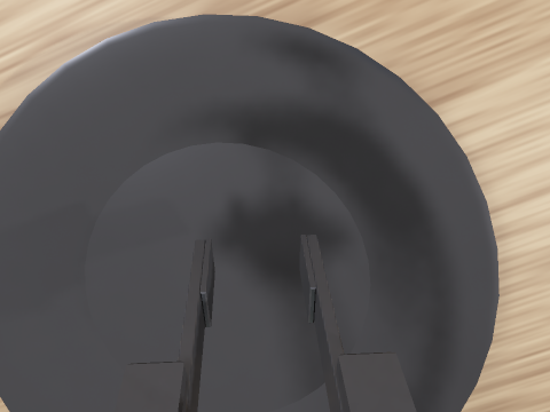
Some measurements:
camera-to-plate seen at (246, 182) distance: 0.19 meters
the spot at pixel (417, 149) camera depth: 0.18 meters
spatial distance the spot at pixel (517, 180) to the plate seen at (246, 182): 0.12 meters
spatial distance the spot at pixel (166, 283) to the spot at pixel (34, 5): 0.14 meters
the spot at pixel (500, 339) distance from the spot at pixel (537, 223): 0.06 meters
